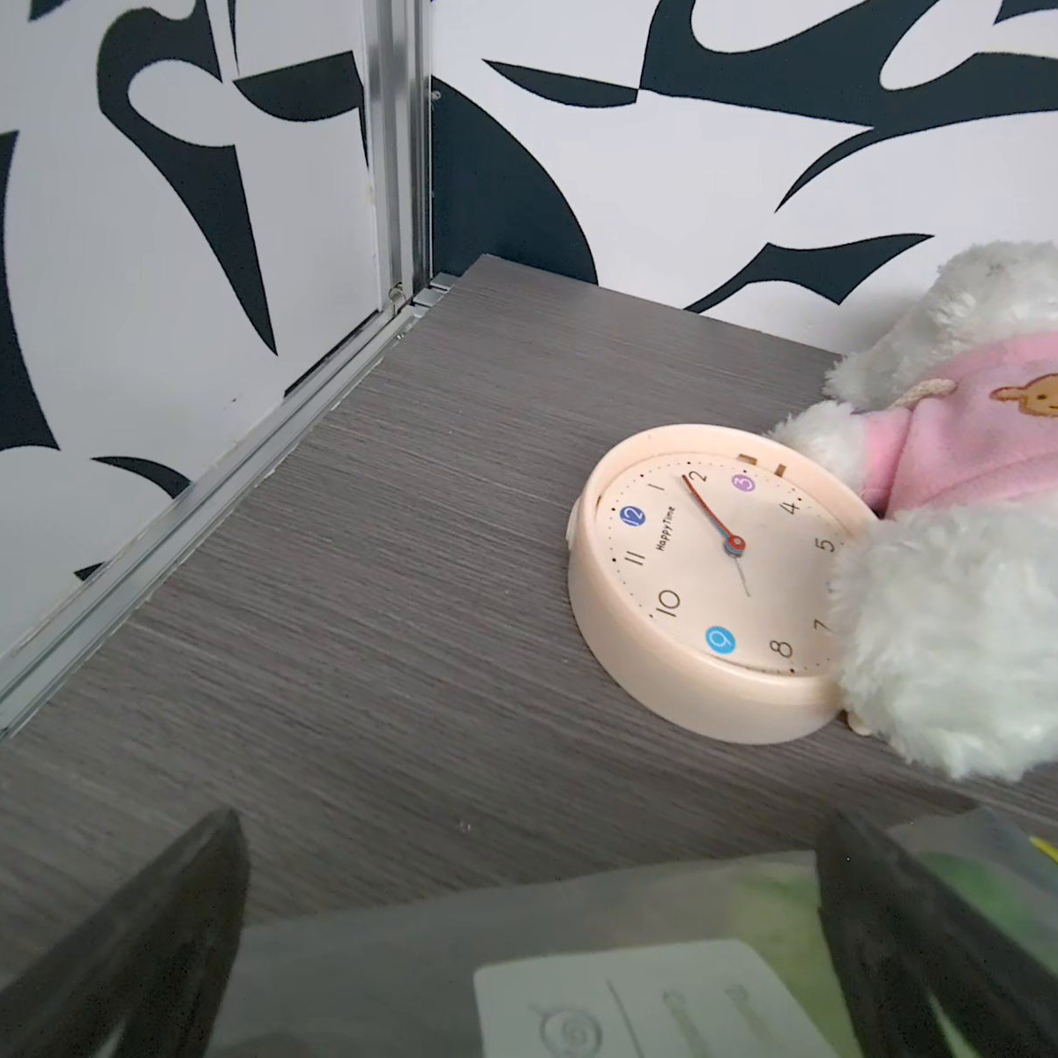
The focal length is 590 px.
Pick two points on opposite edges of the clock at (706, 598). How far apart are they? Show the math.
Physical size ≈ 11.9 cm
Opposite edges: (683, 728), (738, 429)
Apparent size = √((738 − 683)² + (728 − 429)²) = 304 px
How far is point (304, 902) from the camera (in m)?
0.155
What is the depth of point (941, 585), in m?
0.137
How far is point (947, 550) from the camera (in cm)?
14.1
